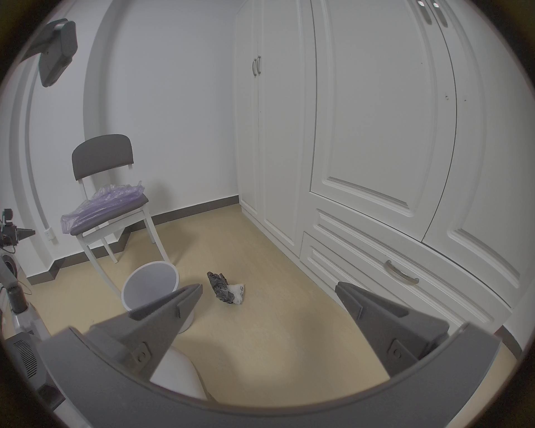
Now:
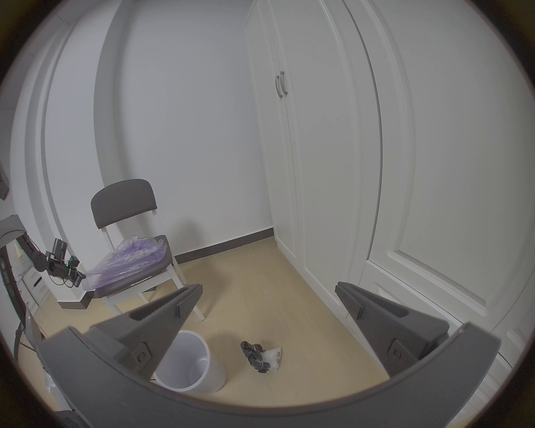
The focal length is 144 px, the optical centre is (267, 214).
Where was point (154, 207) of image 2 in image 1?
[130, 162]
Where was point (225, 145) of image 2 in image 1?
[200, 113]
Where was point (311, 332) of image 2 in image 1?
[270, 272]
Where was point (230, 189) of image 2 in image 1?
[201, 155]
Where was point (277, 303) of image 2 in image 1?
[240, 252]
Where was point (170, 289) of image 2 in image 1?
[139, 248]
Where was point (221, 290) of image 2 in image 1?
[188, 245]
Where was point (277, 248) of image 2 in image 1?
[241, 211]
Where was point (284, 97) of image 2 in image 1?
[257, 76]
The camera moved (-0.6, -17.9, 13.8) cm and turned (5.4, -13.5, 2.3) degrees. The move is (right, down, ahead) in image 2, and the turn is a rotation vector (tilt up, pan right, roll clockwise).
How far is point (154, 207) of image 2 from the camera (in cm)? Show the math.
Same point in image 1: (130, 162)
Lens distortion: too large to triangulate
Depth by eye ~ 70.7 cm
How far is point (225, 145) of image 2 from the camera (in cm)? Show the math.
Same point in image 1: (200, 113)
Lens distortion: too large to triangulate
Depth by eye ~ 101.2 cm
